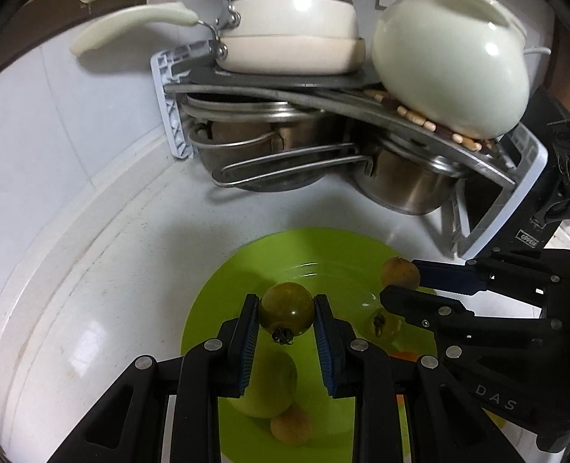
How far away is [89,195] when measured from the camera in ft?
0.68

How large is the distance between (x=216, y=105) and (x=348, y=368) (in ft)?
0.71

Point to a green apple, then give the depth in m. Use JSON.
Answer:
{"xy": [265, 391], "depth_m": 0.110}

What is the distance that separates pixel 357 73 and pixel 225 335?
0.831 ft

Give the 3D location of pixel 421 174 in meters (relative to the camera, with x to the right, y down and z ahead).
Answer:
(0.144, -0.062, 0.214)

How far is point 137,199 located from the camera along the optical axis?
26.8 cm

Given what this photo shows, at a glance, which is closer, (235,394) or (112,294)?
(235,394)

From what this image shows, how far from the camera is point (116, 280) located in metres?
0.20

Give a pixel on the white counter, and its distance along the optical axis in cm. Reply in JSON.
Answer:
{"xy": [96, 287], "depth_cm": 18.8}

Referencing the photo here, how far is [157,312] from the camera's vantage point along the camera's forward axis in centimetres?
18.0

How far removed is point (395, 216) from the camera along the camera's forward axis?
0.26m

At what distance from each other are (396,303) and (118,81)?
1.128 feet

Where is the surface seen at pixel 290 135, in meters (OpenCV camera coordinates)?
(0.005, -0.092, 0.212)

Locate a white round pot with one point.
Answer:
(448, 54)

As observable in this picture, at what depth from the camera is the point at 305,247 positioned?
0.21 metres

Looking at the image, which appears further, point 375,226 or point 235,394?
point 375,226

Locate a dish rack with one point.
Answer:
(518,195)

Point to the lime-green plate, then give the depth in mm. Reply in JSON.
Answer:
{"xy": [249, 272], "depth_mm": 195}

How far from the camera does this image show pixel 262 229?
243mm

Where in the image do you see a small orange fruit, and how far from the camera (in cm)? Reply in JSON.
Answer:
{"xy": [290, 427], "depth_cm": 10.9}

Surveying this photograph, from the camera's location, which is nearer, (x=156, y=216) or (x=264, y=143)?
(x=264, y=143)

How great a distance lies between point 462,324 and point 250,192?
0.823 ft

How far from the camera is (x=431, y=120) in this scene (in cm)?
15.0
